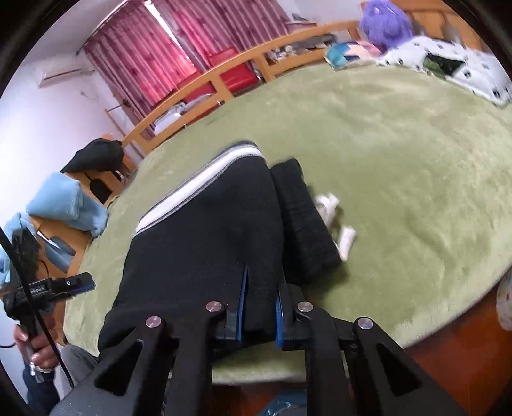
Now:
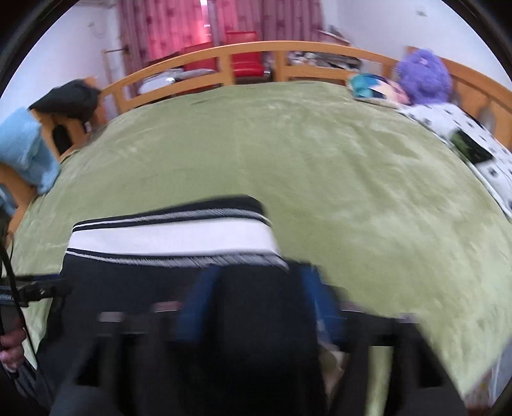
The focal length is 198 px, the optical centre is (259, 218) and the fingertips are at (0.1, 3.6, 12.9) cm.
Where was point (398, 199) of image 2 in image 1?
[373, 121]
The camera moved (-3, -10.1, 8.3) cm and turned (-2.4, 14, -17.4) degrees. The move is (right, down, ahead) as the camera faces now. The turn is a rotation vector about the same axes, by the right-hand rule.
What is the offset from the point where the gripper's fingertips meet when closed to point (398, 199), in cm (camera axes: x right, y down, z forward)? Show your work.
Match in image 1: (373, 121)
Lens distortion: too large to triangulate
Depth ≈ 24.5 cm
Right of the camera ≈ 21.1 cm
Down from the camera ≈ -2.9 cm
From the fingertips = (right, down, depth) - fingertips = (21.1, -2.9, 24.5) - (0.1, 3.6, 12.9) = (21.0, -6.5, 11.6) cm
Between the fingers? no
